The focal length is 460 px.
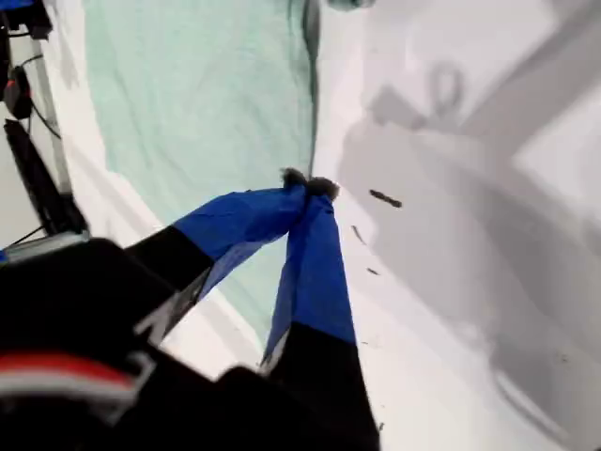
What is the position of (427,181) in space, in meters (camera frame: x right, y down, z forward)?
(0.041, -0.014, 0.146)

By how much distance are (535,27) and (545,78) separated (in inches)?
0.46

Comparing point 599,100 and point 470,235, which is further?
point 470,235

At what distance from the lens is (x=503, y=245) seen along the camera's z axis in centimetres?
13.3

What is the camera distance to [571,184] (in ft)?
0.371

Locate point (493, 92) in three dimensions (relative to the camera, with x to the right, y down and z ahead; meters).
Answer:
(0.051, -0.034, 0.120)

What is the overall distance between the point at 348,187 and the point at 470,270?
55mm

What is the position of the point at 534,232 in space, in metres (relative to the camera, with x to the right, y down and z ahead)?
(0.064, 0.002, 0.125)

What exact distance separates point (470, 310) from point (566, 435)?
4.4 cm

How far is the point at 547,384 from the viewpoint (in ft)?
0.448

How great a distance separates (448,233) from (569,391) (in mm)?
55

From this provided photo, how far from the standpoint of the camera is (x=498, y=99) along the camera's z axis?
0.120 meters

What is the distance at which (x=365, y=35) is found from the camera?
144mm

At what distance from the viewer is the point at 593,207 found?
0.364 feet

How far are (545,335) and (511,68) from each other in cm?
7.5

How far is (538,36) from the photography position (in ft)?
0.351

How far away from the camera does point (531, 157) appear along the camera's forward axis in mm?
118

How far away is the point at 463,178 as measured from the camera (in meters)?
0.135
